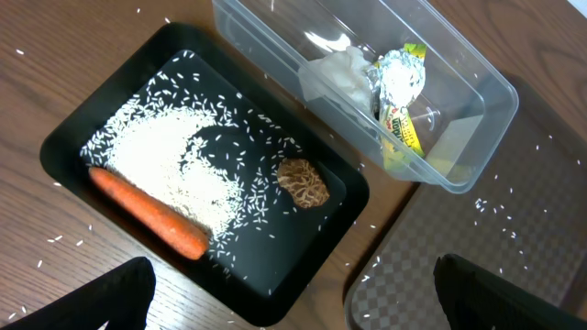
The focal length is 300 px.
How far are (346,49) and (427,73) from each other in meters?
0.102

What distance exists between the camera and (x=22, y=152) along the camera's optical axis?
286 millimetres

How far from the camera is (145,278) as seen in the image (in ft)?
0.297

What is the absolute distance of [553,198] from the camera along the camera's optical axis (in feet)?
1.387

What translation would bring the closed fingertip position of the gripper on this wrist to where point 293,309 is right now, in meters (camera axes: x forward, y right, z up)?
(0.239, -0.002, -0.129)

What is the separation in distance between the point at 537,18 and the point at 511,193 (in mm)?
268

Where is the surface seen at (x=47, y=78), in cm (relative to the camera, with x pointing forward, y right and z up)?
(29.4, -24.8, 8.7)

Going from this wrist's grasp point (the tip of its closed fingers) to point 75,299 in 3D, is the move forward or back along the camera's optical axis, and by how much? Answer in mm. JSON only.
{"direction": "back", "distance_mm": 30}

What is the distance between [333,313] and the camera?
0.344m

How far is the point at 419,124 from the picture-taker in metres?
0.380

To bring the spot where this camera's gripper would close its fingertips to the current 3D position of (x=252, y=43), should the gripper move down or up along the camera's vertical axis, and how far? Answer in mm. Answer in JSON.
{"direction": "up", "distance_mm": 155}

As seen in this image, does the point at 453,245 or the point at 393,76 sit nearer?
the point at 393,76

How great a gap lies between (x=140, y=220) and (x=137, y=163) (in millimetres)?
60

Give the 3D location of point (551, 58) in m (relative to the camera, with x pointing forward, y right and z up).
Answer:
(0.442, 0.384, 0.161)

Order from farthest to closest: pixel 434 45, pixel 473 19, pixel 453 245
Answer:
pixel 473 19 → pixel 453 245 → pixel 434 45

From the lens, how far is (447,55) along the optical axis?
1.031 feet

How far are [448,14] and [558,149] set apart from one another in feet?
0.834

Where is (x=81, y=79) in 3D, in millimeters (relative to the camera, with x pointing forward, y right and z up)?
(300, -219, 88)

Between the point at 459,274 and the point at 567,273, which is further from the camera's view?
the point at 567,273

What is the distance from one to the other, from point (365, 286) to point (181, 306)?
20.7 centimetres

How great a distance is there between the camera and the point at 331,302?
13.55 inches

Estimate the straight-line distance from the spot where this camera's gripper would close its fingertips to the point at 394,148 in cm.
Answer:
21.4

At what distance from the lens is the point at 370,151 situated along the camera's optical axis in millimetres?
347

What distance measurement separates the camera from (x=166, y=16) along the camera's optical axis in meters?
0.322

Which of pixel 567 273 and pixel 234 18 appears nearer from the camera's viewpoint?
pixel 234 18

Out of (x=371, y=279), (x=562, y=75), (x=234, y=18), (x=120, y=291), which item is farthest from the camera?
(x=562, y=75)

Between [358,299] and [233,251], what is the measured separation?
0.157 metres
